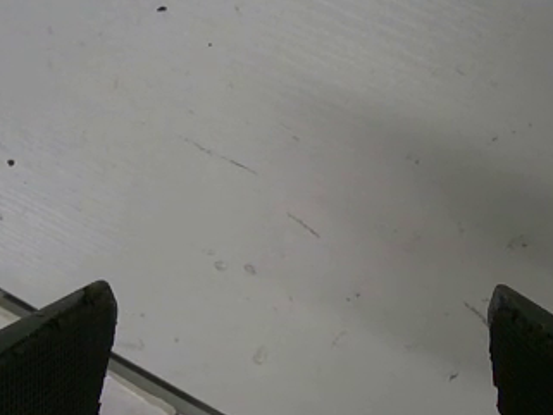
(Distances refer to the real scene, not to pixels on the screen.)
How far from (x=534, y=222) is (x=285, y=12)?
4.51 inches

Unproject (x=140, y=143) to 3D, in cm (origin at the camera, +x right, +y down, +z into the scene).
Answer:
(-5.8, -2.7, 29.6)

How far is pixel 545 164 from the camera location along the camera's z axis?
221 millimetres

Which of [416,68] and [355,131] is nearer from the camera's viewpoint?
[416,68]

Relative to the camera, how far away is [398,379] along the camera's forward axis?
30.0cm

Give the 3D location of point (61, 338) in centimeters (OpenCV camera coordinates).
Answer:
(-3.8, 2.3, 12.2)

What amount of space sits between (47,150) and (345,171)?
0.15 m

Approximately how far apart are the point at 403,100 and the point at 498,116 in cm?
3.3

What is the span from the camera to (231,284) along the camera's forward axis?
1.034 feet

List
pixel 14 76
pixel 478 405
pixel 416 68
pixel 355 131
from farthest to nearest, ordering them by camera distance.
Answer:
pixel 14 76
pixel 478 405
pixel 355 131
pixel 416 68

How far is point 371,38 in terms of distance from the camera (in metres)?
0.23

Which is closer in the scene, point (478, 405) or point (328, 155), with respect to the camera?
point (328, 155)

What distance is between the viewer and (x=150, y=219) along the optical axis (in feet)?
1.04

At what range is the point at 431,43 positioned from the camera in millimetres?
218

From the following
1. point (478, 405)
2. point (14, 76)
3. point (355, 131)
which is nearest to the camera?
point (355, 131)

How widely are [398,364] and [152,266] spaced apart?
127 millimetres

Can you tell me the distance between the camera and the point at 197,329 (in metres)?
0.34

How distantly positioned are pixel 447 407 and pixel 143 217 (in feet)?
0.54

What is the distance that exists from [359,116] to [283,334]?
121mm

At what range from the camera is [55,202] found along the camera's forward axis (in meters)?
0.34

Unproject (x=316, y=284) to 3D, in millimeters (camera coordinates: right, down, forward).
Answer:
(17, 34, 292)

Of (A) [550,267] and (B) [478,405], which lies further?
(B) [478,405]

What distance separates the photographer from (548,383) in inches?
4.08
